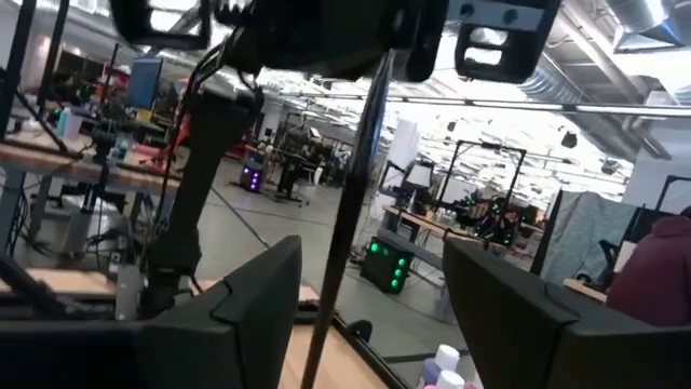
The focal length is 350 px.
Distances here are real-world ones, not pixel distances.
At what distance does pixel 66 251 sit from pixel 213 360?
104.28 inches

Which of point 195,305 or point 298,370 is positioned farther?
point 298,370

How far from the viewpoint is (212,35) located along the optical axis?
15.8 centimetres

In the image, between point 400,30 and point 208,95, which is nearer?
point 400,30

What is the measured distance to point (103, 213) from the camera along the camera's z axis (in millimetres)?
2827

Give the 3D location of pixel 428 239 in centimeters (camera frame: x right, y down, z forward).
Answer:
(98.8, 55.7, 410.7)

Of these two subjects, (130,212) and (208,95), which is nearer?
(208,95)

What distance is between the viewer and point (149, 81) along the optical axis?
108.53 inches

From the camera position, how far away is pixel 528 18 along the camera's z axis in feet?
0.51

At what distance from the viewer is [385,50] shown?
0.08 metres

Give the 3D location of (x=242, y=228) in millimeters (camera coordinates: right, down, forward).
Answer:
(-1214, 442, 4210)

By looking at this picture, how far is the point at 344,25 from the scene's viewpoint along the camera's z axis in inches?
3.72

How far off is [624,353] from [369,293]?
3.58 m

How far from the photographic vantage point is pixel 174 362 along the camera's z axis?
1.57 inches

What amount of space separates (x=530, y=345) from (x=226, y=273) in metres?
3.10

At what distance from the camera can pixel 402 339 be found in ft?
8.94

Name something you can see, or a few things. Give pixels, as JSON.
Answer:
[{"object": "thin dark paintbrush", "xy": [348, 205]}]

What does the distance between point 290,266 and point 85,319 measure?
1.998 ft
